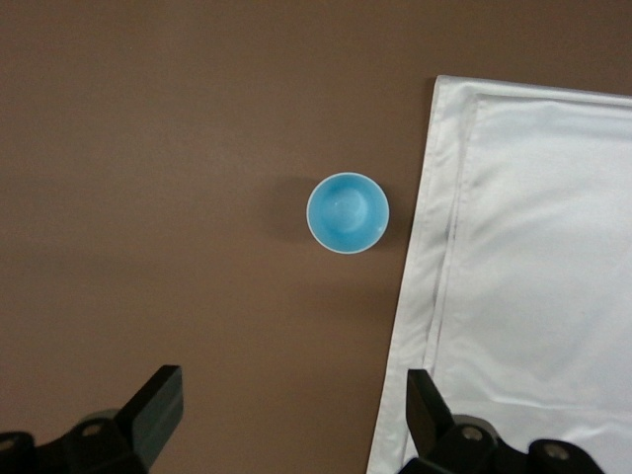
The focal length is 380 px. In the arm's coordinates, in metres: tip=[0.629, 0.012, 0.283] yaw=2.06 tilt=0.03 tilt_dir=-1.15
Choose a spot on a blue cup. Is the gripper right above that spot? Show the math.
Blue cup: at (348, 204)
Where the gripper would land: (318, 273)
Offset right in the picture ≈ 0.036 m
Offset up in the picture ≈ 0.080 m
Picture right, in the arm's axes = (cos(yaw), sin(yaw)) = (cos(2.06), sin(2.06)) = (-0.470, 0.883)
Picture up, in the arm's axes = (-sin(yaw), cos(yaw)) = (-0.883, -0.470)
Move = offset right × picture right + offset up × picture up = 0.036 × (-0.470, 0.883) + 0.080 × (-0.883, -0.470) = (-0.088, -0.006) m
Goal = tip + move = (0.629, 0.012) + (-0.088, -0.006) = (0.541, 0.006) m
Distance to move = √((-0.088)² + (-0.006)²) = 0.088 m
Lined up (within 0.02 m)? 0.088 ≥ 0.02, so no
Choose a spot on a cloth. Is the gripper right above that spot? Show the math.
Cloth: at (514, 308)
Where the gripper would land: (318, 273)
Offset right in the picture ≈ 0.231 m
Offset up in the picture ≈ -0.043 m
Picture right, in the arm's axes = (cos(yaw), sin(yaw)) = (cos(2.06), sin(2.06)) = (-0.470, 0.883)
Picture up, in the arm's axes = (-sin(yaw), cos(yaw)) = (-0.883, -0.470)
Move = offset right × picture right + offset up × picture up = 0.231 × (-0.470, 0.883) + (-0.043) × (-0.883, -0.470) = (-0.071, 0.224) m
Goal = tip + move = (0.629, 0.012) + (-0.071, 0.224) = (0.558, 0.236) m
Distance to move = √((-0.071)² + 0.224²) = 0.235 m
Lined up (within 0.02 m)? 0.235 ≥ 0.02, so no
